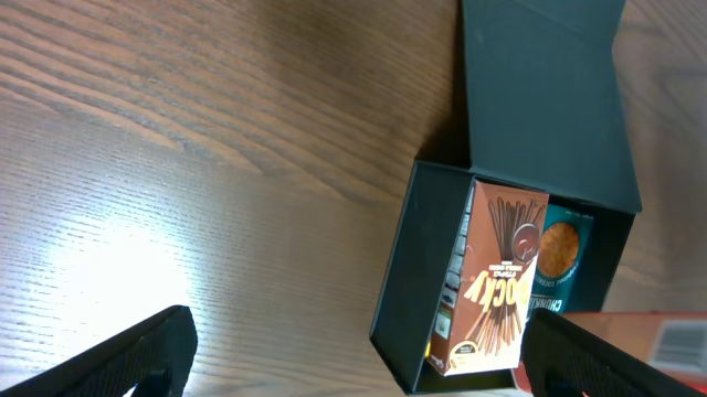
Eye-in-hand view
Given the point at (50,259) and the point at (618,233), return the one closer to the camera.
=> The point at (50,259)
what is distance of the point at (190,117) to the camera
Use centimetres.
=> 25.9 centimetres
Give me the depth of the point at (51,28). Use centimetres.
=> 22.2 centimetres
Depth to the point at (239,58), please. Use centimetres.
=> 26.2 centimetres
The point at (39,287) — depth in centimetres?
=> 24.8 centimetres
